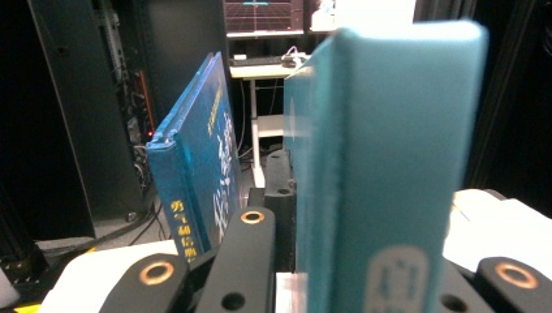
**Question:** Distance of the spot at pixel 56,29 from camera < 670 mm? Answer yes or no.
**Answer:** No.

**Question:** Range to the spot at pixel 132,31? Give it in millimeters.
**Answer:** About 1621 mm.

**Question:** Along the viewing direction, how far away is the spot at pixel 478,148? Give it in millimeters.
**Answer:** About 1360 mm.

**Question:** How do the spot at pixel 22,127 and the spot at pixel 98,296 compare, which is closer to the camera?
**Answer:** Closer: the spot at pixel 98,296

